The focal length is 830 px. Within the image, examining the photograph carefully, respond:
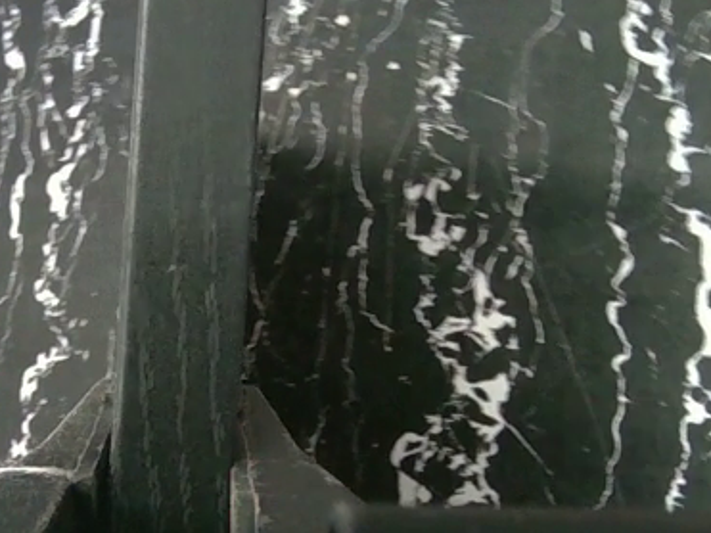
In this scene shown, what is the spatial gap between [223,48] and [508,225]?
1.073ft

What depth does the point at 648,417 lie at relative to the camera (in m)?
0.380

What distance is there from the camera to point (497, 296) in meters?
0.422

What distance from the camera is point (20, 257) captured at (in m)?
0.627

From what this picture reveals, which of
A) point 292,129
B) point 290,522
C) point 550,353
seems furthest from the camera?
point 292,129

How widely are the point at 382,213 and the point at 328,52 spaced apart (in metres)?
0.107

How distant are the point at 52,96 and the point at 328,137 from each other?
0.888 feet

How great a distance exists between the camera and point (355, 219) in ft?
1.545

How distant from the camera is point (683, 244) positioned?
0.384 m

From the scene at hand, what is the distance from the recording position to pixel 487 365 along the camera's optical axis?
0.420 metres

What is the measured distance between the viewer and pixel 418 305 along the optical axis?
17.44 inches

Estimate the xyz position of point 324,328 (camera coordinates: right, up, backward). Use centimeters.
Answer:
(-1.9, -3.5, -47.0)

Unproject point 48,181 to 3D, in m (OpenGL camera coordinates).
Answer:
(-0.238, 0.067, -0.620)

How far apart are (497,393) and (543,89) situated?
0.149 metres

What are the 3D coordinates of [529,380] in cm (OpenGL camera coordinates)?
(8.0, -5.4, -40.8)

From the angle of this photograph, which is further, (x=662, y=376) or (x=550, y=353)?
(x=550, y=353)

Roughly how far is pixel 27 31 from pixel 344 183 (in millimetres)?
354

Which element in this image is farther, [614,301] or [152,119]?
[614,301]

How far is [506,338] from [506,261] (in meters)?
0.037

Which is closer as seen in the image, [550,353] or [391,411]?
[550,353]

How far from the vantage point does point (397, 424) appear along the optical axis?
1.440ft

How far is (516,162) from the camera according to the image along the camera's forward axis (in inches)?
16.86

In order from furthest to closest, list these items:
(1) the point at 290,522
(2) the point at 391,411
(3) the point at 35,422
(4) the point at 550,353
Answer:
1. (3) the point at 35,422
2. (2) the point at 391,411
3. (4) the point at 550,353
4. (1) the point at 290,522
